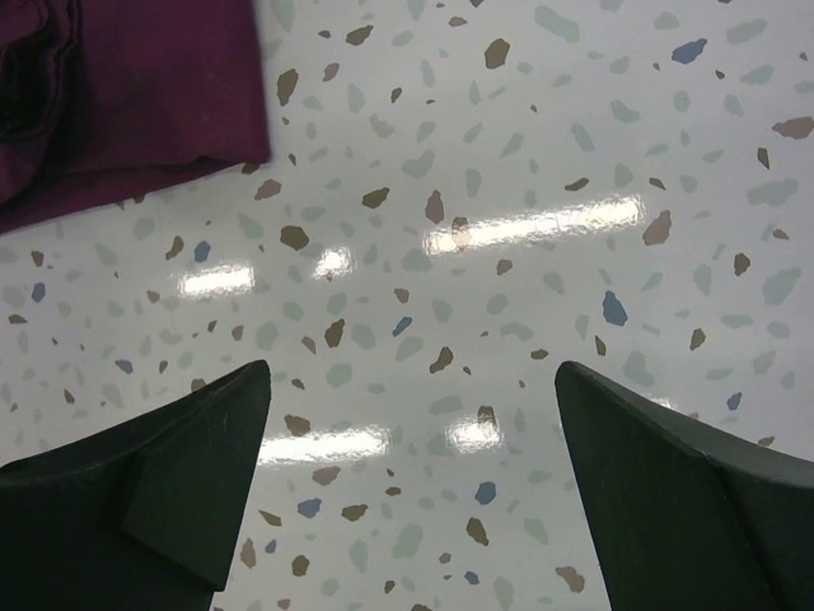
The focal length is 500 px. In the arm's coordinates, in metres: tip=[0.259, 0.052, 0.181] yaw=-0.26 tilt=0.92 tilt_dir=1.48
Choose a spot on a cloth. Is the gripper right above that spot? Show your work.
Cloth: pixel (140, 98)
Where the gripper would land: (474, 348)
Offset right in the image ≈ -0.214 m
Offset up in the image ≈ 0.164 m
Image right, in the arm's axes = (cos(yaw), sin(yaw)) = (cos(-0.26), sin(-0.26)) = (0.966, -0.257)
Image up, in the arm's axes = (-sin(yaw), cos(yaw)) = (0.257, 0.966)
Move = offset right * image right + offset up * image up = -0.214 * (0.966, -0.257) + 0.164 * (0.257, 0.966) = (-0.165, 0.213) m
Target = tip + move = (0.259, 0.052) + (-0.165, 0.213) = (0.094, 0.265) m
Length of the move = sqrt((-0.165)^2 + 0.213^2) = 0.269 m
Lined up (within 0.02 m)? 0.269 >= 0.02, so no
